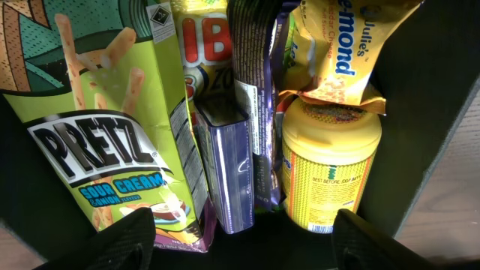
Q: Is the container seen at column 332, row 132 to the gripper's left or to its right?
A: My answer: right.
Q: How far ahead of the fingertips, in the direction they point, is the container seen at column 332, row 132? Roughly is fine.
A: That'd be 4 centimeters.
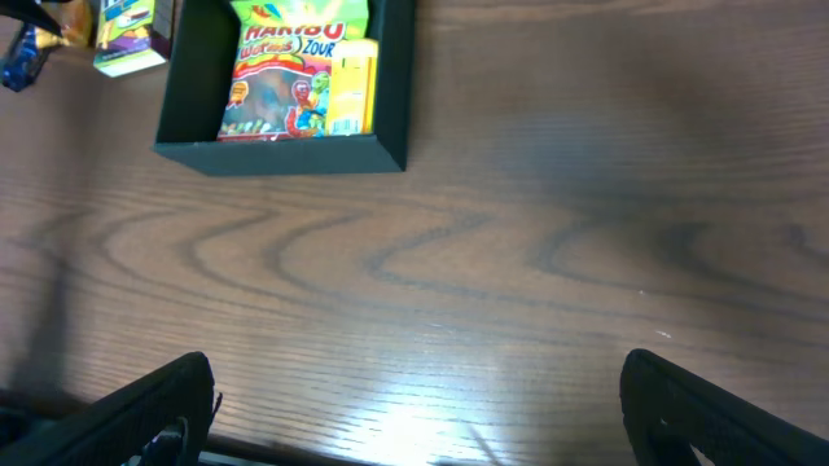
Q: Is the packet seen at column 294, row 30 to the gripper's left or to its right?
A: My answer: left.
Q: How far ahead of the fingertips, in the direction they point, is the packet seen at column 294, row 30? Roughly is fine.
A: That'd be 37 centimeters.
